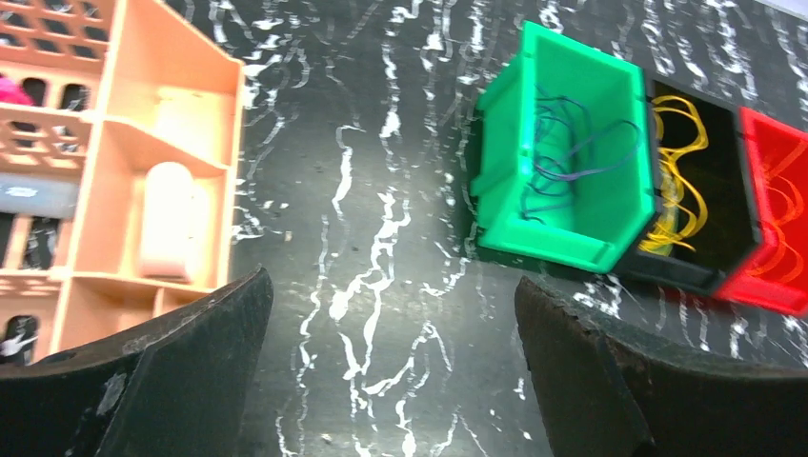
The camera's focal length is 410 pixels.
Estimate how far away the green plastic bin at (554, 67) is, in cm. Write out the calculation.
Physical span: about 18.3 cm
Edge pixels: (544, 258), (592, 49)
Span in pixels = sqrt((592 - 544)^2 + (258 - 49)^2) = 214 px
Distance = focal length * physical span / span in pixels = 410 * 18.3 / 214 = 35.1 cm
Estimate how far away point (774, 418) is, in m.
0.050
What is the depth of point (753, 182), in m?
0.369
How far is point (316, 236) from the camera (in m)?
0.312
